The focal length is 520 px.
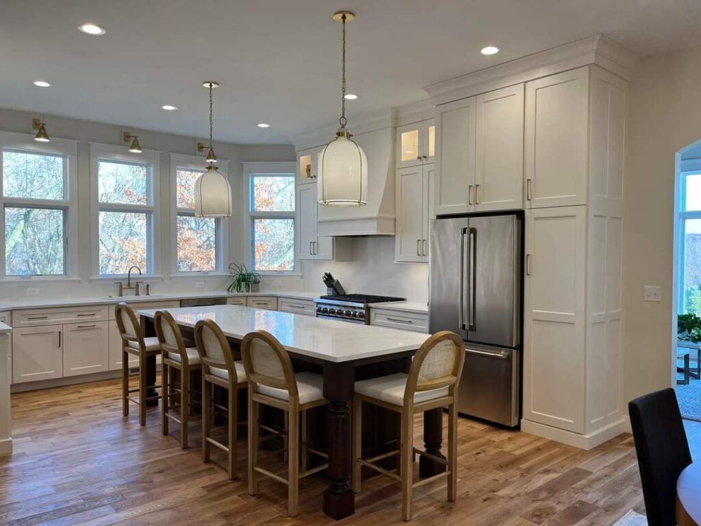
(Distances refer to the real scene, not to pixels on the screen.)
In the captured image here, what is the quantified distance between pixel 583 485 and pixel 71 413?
4037mm

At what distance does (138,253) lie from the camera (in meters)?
6.42

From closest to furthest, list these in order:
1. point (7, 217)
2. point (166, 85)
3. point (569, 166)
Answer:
point (569, 166)
point (166, 85)
point (7, 217)

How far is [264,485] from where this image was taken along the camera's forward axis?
10.1 feet

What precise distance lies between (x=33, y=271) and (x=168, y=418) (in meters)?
2.90

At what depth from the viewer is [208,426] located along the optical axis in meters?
3.43

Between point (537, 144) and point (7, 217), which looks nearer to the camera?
point (537, 144)

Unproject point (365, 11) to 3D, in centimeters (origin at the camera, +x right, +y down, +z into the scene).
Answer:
(9, -151, 314)

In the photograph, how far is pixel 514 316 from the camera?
4.00 m

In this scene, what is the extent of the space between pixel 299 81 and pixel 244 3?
1.43 meters

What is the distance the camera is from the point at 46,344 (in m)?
5.21

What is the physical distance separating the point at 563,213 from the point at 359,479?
232cm

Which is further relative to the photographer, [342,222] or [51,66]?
[342,222]

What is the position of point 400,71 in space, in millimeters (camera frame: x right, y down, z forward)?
(401, -1545, 4211)

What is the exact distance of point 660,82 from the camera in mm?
3844

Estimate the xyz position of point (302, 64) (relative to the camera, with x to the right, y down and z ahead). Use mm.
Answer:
(-370, -1546, 4055)

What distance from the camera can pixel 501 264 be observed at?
4.04 m

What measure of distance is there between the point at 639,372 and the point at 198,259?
5.19 metres

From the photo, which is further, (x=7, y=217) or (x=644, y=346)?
(x=7, y=217)

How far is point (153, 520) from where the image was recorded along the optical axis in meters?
2.66

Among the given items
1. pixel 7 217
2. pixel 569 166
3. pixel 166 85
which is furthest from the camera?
pixel 7 217

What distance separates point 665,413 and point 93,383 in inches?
214

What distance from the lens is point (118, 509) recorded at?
9.12 feet
